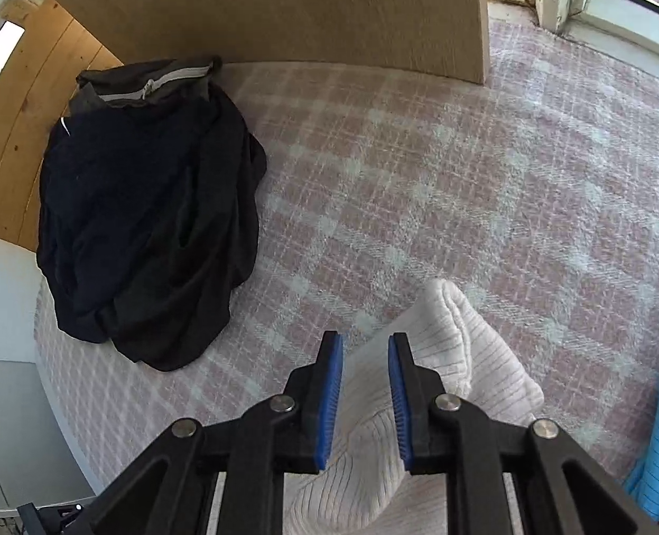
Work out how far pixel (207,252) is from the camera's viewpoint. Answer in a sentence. The z-distance from the camera to pixel (207,252) is 18.9 cm.
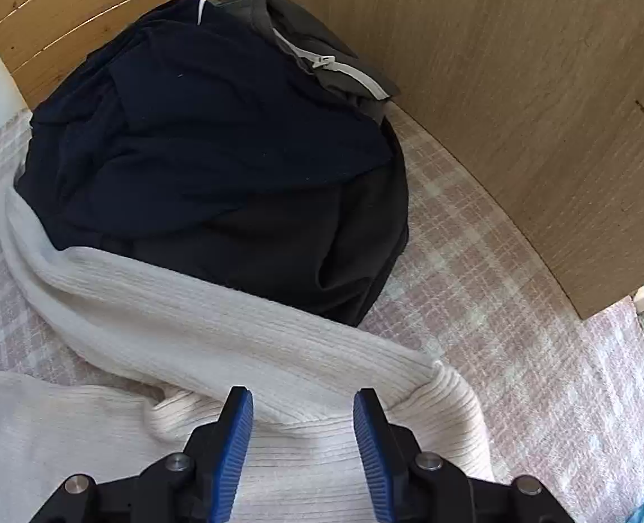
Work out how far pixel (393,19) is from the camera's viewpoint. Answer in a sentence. The z-distance from the camera to pixel (393,19) is 21.5 cm.
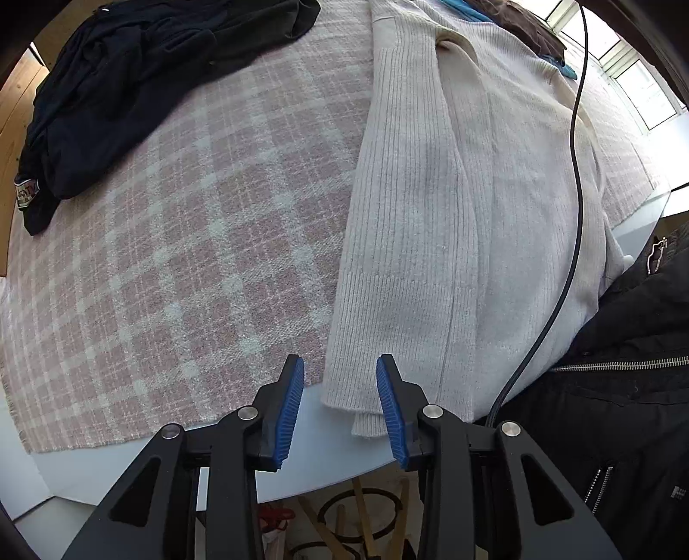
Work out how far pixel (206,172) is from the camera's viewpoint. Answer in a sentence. The z-distance from the camera to pixel (206,172) is 16.6 cm.
